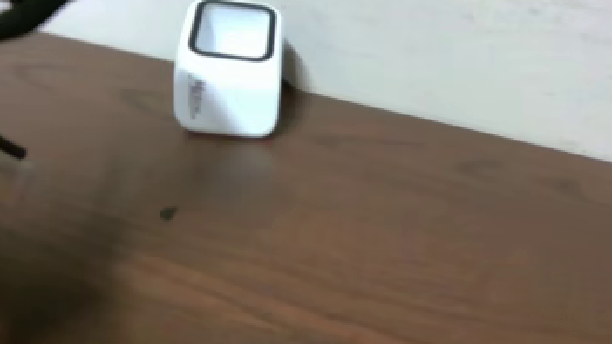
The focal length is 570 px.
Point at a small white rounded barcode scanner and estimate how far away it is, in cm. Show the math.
Position in the image: (231, 42)
Edges: (177, 62), (281, 72)
Size in the image = sqrt((281 - 177)^2 + (72 - 62)^2) = 104 px
True size: about 8.4 cm
Depth = focal length * true size / size in the image = 570 * 8.4 / 104 = 46.0 cm
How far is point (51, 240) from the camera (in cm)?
34.8
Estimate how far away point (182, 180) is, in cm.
42.6
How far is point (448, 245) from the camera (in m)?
0.411
